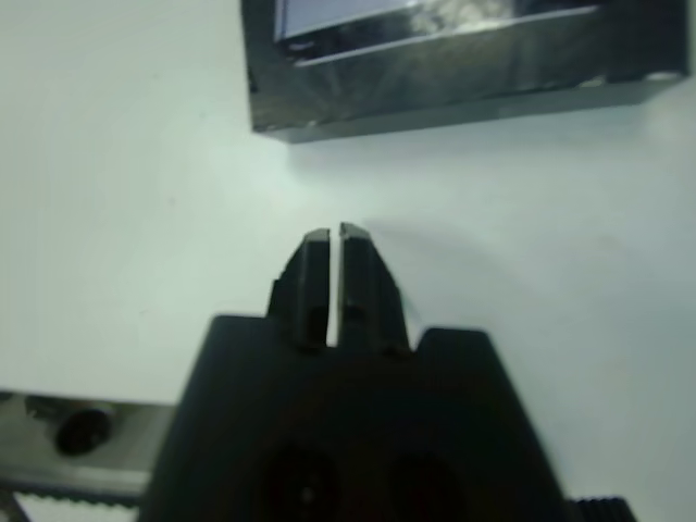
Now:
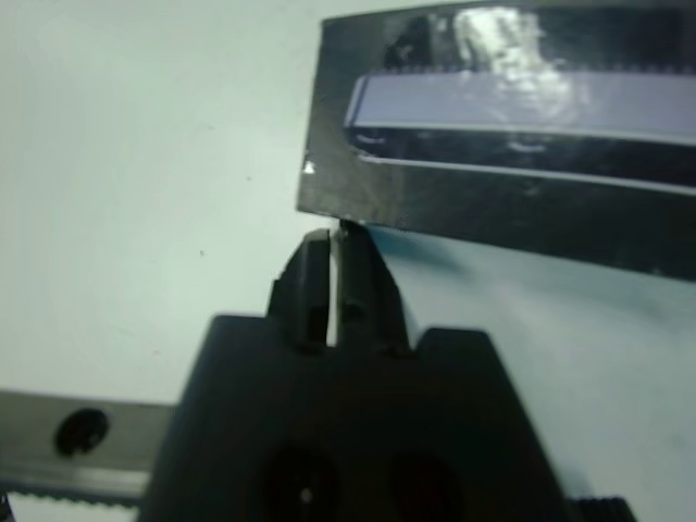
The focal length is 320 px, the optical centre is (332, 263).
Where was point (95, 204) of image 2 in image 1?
[64, 190]
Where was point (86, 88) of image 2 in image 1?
[35, 76]
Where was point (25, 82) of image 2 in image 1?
out of view
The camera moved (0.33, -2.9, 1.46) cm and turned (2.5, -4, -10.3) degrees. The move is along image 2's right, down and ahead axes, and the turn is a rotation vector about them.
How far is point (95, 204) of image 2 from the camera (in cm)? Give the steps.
Same point in image 1: (64, 190)
Lens distortion: small
With the camera's turn undone = (64, 190) rotated by (-2.5, 4, 10.3) degrees = (117, 166)
Shift in y = 166 - 204 = -38 px
Pixels from centre = 166 - 263 = -97 px
Depth = (focal length * move down - pixels from centre * move ahead) / shift = (320 * (-2.9) - (-97) * 1.46) / (-38) = (-928 - (-141.62)) / (-38) = -786.38 / (-38) = 20.7 cm
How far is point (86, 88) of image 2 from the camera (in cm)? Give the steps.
Same point in image 1: (35, 76)
Lens distortion: too large to triangulate
Depth ~ 18.9 cm
